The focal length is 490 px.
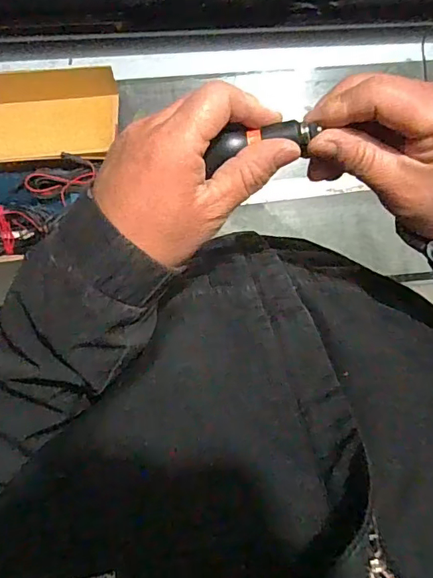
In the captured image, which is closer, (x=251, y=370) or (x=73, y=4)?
(x=251, y=370)

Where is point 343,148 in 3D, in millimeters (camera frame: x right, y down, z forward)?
(75, -83, 280)

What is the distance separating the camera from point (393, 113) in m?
0.256

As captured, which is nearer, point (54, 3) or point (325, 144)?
point (325, 144)

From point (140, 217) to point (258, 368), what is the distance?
10.8 centimetres

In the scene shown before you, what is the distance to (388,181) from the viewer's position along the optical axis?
282 millimetres

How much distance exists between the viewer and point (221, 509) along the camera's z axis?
231mm

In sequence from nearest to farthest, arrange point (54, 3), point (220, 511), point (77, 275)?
point (220, 511), point (77, 275), point (54, 3)

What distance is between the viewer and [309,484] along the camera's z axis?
0.226 metres

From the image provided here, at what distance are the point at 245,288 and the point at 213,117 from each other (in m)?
0.143

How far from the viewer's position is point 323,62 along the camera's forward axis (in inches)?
30.65

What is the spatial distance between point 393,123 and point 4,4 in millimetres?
770

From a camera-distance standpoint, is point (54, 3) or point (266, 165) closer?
point (266, 165)

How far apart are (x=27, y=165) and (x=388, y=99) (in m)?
0.585

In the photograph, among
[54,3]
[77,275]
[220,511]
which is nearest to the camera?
[220,511]

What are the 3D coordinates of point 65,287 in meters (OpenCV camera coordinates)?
(-0.083, -0.003, 0.275)

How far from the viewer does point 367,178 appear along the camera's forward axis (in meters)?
0.286

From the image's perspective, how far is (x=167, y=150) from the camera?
0.251m

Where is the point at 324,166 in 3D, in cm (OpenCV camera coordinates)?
(7.2, -8.2, 31.9)

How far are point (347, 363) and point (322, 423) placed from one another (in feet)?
0.150

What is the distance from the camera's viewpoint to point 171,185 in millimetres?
254

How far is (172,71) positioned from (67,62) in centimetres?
16.5

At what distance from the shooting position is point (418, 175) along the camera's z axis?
27.3cm
